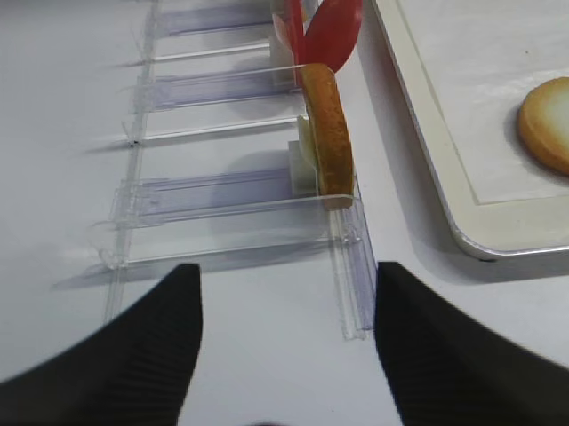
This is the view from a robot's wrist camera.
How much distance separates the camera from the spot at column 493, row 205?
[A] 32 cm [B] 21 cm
[A] 32 cm
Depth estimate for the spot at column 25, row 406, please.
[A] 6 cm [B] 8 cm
[A] 6 cm
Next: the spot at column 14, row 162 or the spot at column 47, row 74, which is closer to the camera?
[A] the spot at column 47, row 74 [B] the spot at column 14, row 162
[B] the spot at column 14, row 162
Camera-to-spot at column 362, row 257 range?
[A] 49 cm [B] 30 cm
[B] 30 cm
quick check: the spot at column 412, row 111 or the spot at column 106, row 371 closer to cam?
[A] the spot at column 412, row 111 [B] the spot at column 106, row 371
[B] the spot at column 106, row 371
